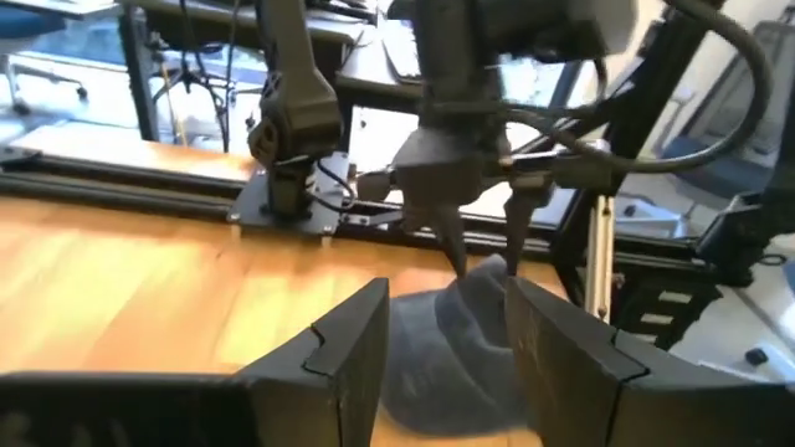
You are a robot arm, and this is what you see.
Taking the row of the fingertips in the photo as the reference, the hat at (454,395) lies below it.
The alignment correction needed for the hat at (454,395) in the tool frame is 3 centimeters right and 18 centimeters down.
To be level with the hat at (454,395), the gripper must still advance 16 centimeters.
